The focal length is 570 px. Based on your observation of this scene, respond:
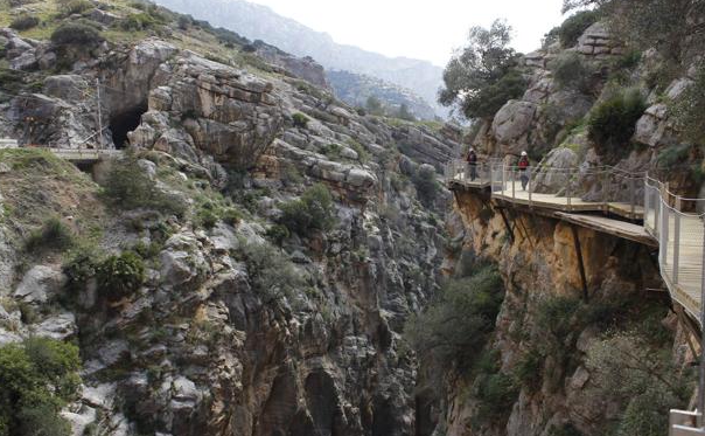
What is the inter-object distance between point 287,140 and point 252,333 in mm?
20593

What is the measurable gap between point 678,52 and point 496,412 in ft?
34.1

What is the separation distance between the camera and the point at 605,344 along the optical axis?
378 inches

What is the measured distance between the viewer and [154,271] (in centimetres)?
2289

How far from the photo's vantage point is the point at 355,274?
4074cm

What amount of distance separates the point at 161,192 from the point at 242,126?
1100 centimetres

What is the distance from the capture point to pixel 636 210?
37.3 ft

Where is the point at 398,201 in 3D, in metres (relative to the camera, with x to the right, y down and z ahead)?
(5.02, -1.78, 61.59)

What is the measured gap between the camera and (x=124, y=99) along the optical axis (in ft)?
135

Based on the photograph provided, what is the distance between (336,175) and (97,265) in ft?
76.8

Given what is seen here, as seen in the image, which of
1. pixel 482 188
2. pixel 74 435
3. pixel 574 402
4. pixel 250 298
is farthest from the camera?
pixel 250 298

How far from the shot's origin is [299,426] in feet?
98.5

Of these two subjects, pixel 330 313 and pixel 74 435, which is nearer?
pixel 74 435

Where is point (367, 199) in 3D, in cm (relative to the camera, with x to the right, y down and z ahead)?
(116, -148, 4488)

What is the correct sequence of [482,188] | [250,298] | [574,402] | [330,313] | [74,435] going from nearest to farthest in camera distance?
[574,402]
[74,435]
[482,188]
[250,298]
[330,313]

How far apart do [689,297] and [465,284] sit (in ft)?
54.5

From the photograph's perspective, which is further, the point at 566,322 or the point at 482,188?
the point at 482,188

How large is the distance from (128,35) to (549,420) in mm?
43381

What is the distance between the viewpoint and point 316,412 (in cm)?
3200

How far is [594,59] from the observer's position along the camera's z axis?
907 inches

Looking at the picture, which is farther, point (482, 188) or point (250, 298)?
point (250, 298)

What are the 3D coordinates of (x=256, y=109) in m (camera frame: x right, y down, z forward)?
(-6.51, -7.33, 38.17)

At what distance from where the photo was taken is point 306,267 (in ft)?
115
